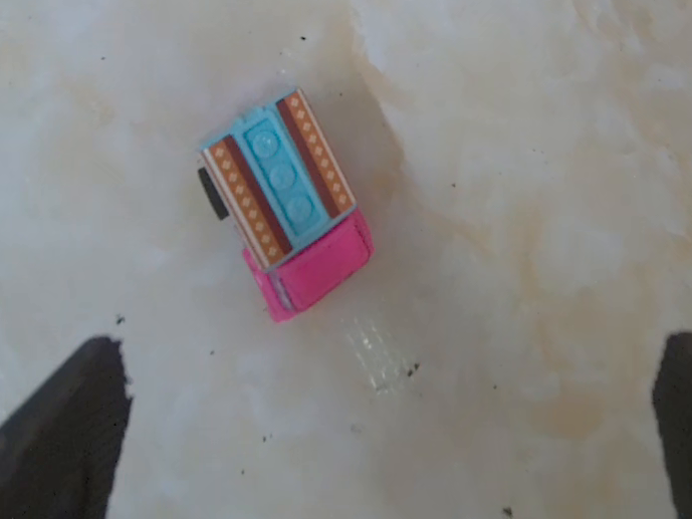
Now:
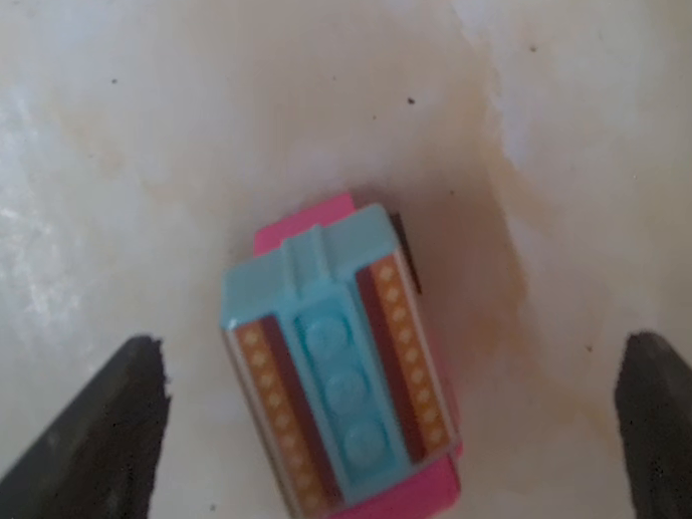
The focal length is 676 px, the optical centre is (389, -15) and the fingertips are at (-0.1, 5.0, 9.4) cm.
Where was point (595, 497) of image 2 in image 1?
[479, 292]
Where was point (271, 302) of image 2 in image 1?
[228, 130]
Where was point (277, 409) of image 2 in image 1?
[242, 194]
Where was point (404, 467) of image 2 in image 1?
[326, 221]
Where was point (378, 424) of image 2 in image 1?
[306, 196]
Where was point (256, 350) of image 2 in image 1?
[224, 159]
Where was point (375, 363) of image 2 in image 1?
[297, 158]
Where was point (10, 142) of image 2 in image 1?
[36, 112]
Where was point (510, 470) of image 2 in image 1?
[416, 282]
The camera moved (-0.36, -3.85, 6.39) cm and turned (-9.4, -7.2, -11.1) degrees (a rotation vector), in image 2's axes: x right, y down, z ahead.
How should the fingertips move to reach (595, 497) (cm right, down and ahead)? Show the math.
In image 1: (479, 292)
Lens distortion: small
Without the rotation = (479, 292) rotated by (9.4, 7.2, 11.1) degrees = (510, 190)
Shift in y = 190 - 497 = -307 px
Pixels from centre = 190 - (-15) = 205 px
Depth = (focal length * move down - pixels from centre * move ahead) / shift = (676 * (-3.85) - 205 * 6.39) / (-307) = (-2602.6 - 1309.95) / (-307) = -3912.55 / (-307) = 12.7 cm
Right of the camera: about 3.9 cm
Down from the camera: about 9.1 cm
From the fingertips = (right, down, depth) - fingertips = (3.9, 9.1, 12.7) - (-0.1, 5.0, 9.4) = (4.0, 4.1, 3.3) cm
Between the fingers? no
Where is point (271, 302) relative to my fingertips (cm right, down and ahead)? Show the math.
In image 1: (228, 130)
Lens distortion: small
Without the rotation = (228, 130) rotated by (9.4, 7.2, 11.1) degrees = (304, -9)
Shift in y = -9 - 302 = -311 px
Pixels from centre = -9 - (-15) = 6 px
Depth = (focal length * move down - pixels from centre * move ahead) / shift = (676 * (-3.85) - 6 * 6.39) / (-311) = (-2602.6 - 38.34) / (-311) = -2640.94 / (-311) = 8.5 cm
Right of the camera: about -1.5 cm
Down from the camera: about 3.8 cm
From the fingertips = (right, down, depth) - fingertips = (-1.5, 3.8, 8.5) - (-0.1, 5.0, 9.4) = (-1.4, -1.2, -0.9) cm
Between the fingers? maybe
